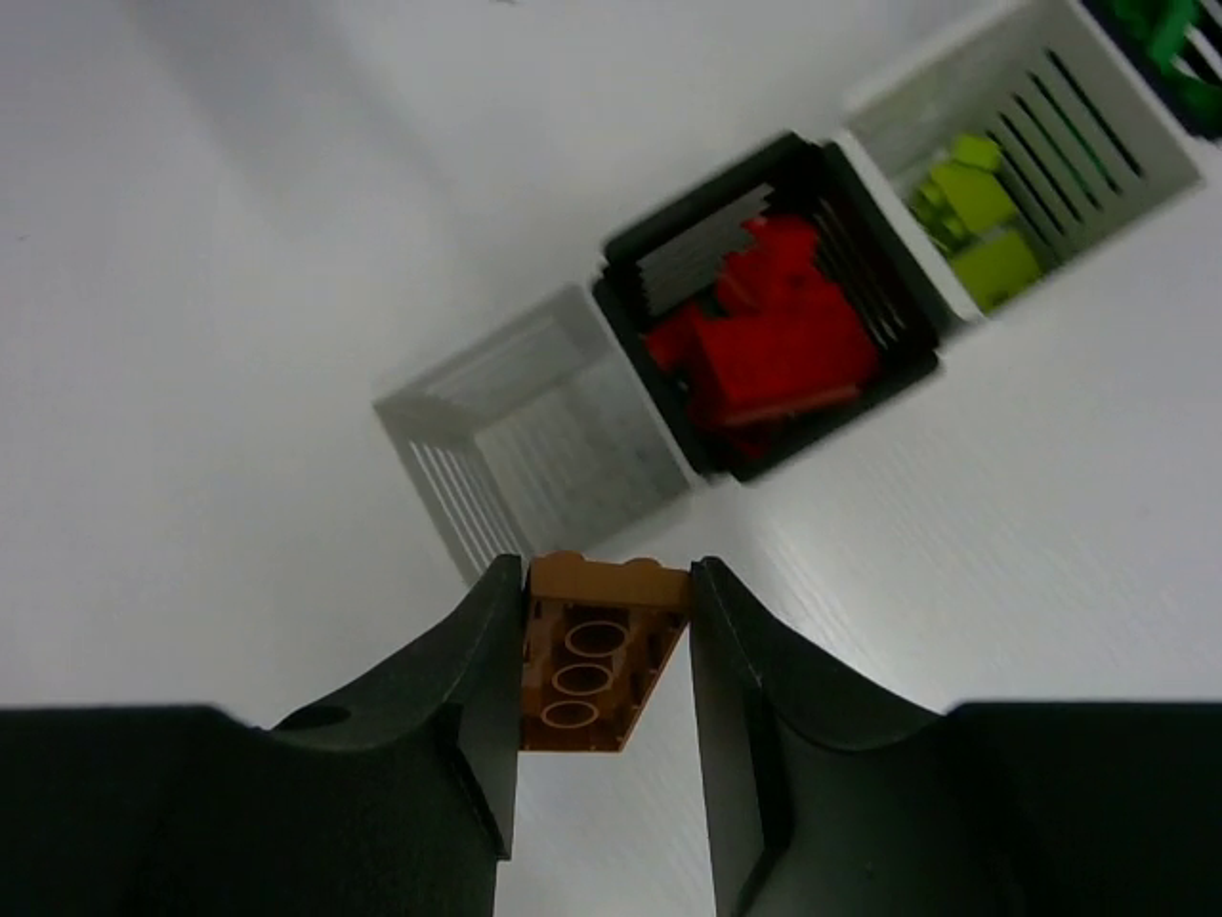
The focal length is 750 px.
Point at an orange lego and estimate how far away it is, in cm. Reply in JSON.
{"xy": [604, 625], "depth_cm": 14.6}
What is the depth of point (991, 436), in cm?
31.5
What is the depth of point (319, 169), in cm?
35.2
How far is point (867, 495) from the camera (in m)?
0.319
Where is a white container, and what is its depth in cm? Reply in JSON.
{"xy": [531, 444], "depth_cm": 33.2}
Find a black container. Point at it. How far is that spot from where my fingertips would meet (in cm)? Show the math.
Where the fingertips would meet: at (610, 577), depth ≈ 14.9 cm
Black container: at (663, 262), depth ≈ 25.5 cm
Ahead = object depth − fingertip depth = 25.5 − 14.9 = 10.6 cm
Right of the fingertips ≈ 1.6 cm
Down from the fingertips ≈ -9.1 cm
Total distance = √(ahead² + right² + down²) = √(10.6² + 1.6² + (-9.1)²) = 14.1 cm
